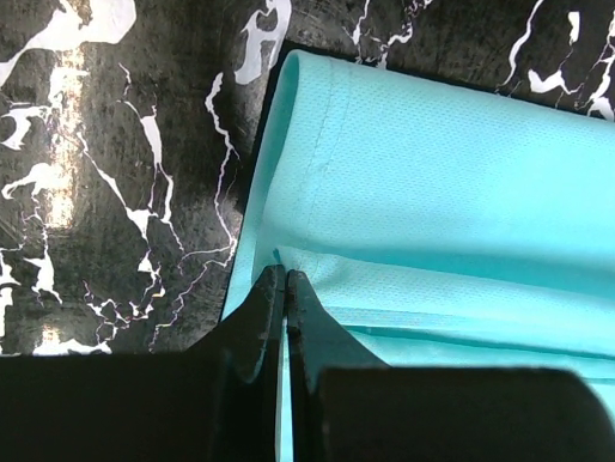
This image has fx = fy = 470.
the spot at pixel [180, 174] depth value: 6.4 inches
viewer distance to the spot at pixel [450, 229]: 7.4 inches
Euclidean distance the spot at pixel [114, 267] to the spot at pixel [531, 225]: 6.7 inches
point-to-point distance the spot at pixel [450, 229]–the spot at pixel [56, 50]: 6.0 inches
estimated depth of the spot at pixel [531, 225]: 7.8 inches
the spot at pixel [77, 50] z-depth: 5.4 inches
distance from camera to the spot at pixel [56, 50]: 5.3 inches
